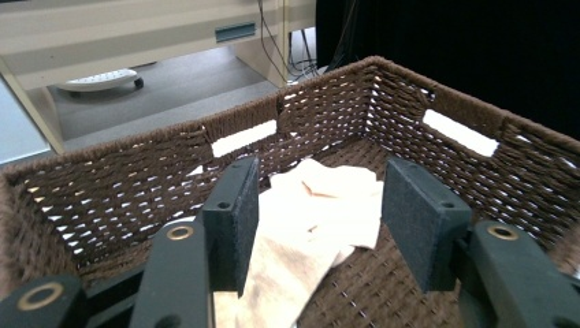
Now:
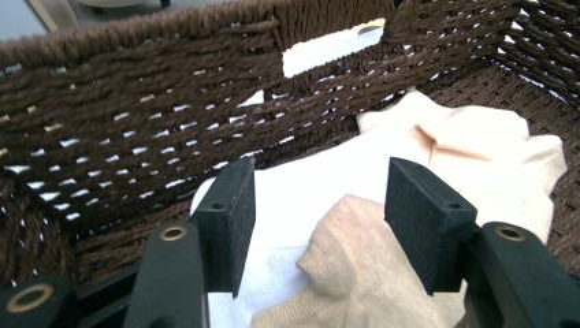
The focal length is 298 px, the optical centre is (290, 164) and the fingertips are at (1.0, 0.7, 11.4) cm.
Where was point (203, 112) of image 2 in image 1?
[165, 180]
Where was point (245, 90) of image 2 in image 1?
[190, 166]
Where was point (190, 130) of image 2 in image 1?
[157, 191]
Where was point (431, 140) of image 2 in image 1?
[311, 188]
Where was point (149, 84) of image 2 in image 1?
[134, 166]
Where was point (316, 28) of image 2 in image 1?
[229, 130]
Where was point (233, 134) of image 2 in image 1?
[184, 192]
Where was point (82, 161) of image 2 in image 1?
[91, 212]
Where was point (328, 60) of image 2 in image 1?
[243, 145]
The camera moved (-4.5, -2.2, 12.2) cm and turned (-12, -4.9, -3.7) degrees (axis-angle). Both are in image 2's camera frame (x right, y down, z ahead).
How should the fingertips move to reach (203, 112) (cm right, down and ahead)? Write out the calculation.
Match in image 1: (165, 180)
Lens distortion: small
Without the rotation = (165, 180) rotated by (12, 4.9, 3.7) degrees = (194, 110)
Shift in x = 194 - 203 = -9 px, too small to triangulate
Depth ≈ 16.5 cm
Right of the camera = (x - centre x) × depth / focal length = (203 - 290) × 16.5 / 298 = -4.8 cm
Down from the camera = (y - centre y) × depth / focal length = (112 - 164) × 16.5 / 298 = -2.9 cm
Offset = (right, down, depth) - fingertips = (-4.8, -2.9, 16.5) - (1.0, 0.7, 11.4) = (-5.8, -3.6, 5.1) cm
Between the fingers? no
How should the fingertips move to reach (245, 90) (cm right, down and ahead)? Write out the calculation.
Match in image 1: (190, 166)
Lens distortion: small
Without the rotation = (190, 166) rotated by (12, 4.9, 3.7) degrees = (218, 98)
Shift in x = 218 - 245 = -27 px
Pixels from centre = 218 - 290 = -72 px
Depth = (focal length × move right - pixels from centre × move ahead) / shift = (298 × (-4.5) - (-72) × 12.2) / (-27) = (-1341 - (-878.4)) / (-27) = -462.6 / (-27) = 17.1 cm
Right of the camera = (x - centre x) × depth / focal length = (245 - 290) × 17.1 / 298 = -2.6 cm
Down from the camera = (y - centre y) × depth / focal length = (90 - 164) × 17.1 / 298 = -4.2 cm
Offset = (right, down, depth) - fingertips = (-2.6, -4.2, 17.1) - (1.0, 0.7, 11.4) = (-3.6, -4.9, 5.7) cm
Between the fingers? no
